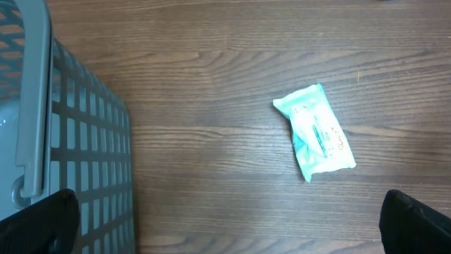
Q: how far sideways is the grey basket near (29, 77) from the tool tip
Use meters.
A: 0.121 left
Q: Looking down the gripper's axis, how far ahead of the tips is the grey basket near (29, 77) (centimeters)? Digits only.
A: 9.5
